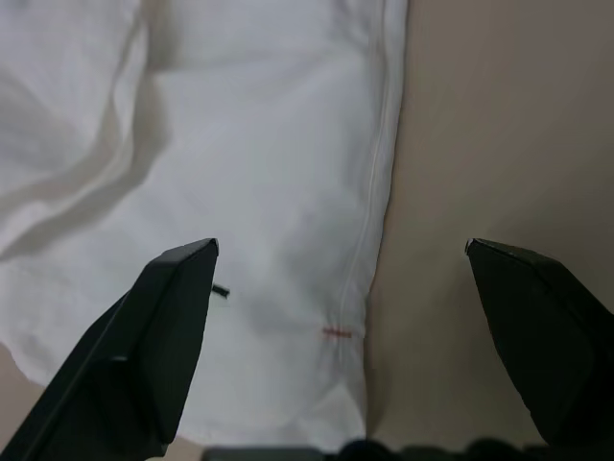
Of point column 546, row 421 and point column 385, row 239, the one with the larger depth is point column 385, row 239.
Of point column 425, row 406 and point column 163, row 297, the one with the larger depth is point column 425, row 406.
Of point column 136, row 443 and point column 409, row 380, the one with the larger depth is point column 409, row 380.
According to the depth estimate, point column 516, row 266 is 0.08 metres from the camera.
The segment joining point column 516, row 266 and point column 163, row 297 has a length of 0.07 metres.
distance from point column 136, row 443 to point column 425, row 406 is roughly 0.10 metres
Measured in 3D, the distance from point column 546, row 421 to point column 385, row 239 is 0.08 metres.
